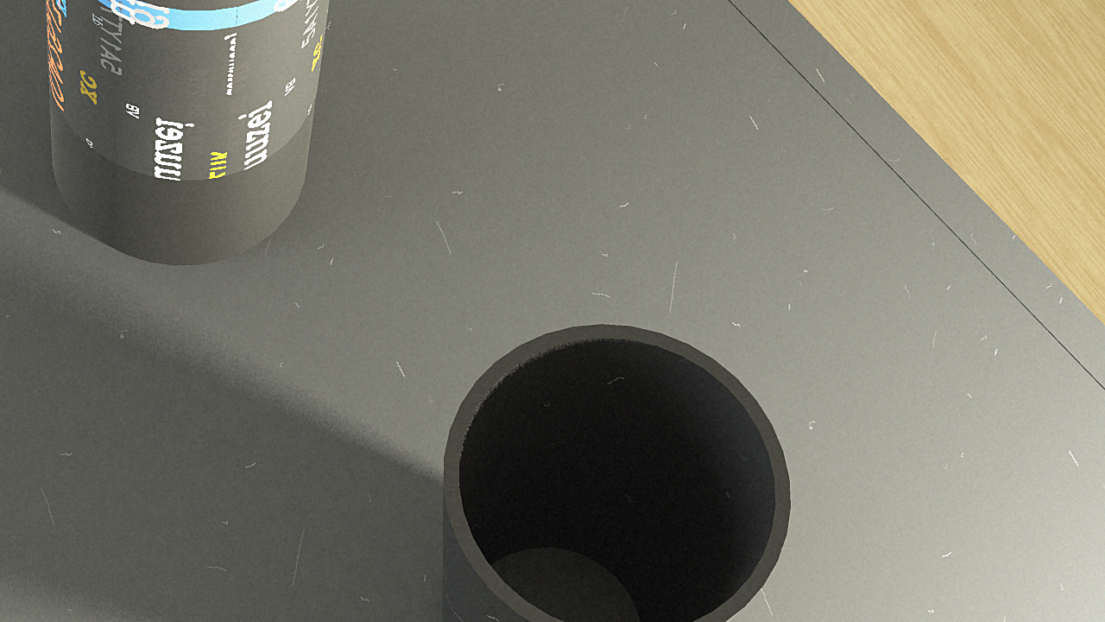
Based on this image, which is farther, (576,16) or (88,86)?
(576,16)

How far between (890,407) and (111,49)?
0.205m

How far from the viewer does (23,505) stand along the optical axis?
1.834ft

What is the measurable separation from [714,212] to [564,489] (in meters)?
0.103

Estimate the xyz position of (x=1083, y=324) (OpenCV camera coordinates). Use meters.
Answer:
(0.130, 0.003, 0.621)

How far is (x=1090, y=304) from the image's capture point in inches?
73.79

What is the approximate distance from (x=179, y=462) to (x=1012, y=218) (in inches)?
55.08

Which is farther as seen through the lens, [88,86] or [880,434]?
[880,434]

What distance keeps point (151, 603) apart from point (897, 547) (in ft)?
0.558

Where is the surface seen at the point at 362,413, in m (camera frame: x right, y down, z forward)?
(-0.043, 0.023, 0.581)

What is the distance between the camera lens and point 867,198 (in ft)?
2.062

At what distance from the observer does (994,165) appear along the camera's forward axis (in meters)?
1.917

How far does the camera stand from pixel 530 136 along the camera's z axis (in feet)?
2.040

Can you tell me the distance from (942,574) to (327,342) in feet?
0.496

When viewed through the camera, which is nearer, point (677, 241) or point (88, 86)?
point (88, 86)

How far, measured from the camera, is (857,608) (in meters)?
0.578

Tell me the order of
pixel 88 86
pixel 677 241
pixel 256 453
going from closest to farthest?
pixel 88 86, pixel 256 453, pixel 677 241

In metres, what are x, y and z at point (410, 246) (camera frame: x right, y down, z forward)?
(-0.034, -0.015, 0.603)

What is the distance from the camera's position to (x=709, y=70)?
63.9 cm

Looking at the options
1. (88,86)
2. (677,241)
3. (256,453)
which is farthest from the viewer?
(677,241)

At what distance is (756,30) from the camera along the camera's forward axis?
646 millimetres

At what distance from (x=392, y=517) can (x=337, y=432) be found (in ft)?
0.078

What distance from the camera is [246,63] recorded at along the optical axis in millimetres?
520
